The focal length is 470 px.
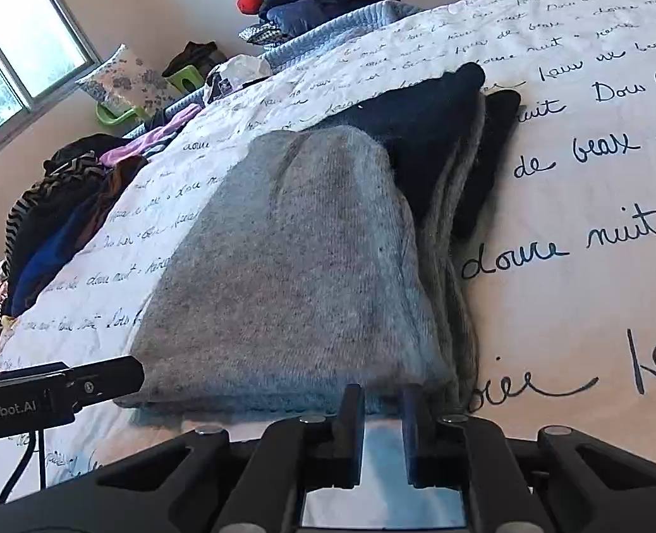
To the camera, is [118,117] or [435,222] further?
[118,117]

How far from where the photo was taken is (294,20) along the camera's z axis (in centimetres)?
171.2

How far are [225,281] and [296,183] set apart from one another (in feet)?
0.215

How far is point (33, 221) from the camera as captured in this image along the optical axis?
0.633 m

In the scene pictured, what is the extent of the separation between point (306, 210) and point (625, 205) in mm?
157

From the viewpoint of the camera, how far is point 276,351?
0.196 meters

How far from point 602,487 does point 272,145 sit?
0.305 metres

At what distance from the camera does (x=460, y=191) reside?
217mm

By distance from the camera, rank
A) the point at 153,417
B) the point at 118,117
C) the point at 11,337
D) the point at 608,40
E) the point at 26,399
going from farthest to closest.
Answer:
the point at 118,117 → the point at 11,337 → the point at 608,40 → the point at 153,417 → the point at 26,399

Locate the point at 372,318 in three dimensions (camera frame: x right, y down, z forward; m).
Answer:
(0.017, 0.020, 0.178)

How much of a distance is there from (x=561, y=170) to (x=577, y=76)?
0.444 ft

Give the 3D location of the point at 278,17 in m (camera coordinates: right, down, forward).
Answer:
(-0.229, -1.028, 1.762)

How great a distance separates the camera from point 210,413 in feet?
0.715

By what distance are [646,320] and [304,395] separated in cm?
13.5

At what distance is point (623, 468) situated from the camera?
0.210ft

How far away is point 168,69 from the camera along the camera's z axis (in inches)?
103.68

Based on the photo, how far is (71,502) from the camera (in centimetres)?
5.8

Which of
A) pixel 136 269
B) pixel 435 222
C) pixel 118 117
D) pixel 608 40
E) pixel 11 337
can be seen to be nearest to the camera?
pixel 435 222

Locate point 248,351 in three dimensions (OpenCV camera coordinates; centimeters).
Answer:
(-3.6, 3.7, 20.6)

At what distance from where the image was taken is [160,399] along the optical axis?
22.5cm

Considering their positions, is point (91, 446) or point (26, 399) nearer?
point (26, 399)

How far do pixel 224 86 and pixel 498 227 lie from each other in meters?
1.049

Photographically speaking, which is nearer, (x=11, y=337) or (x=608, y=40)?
(x=608, y=40)
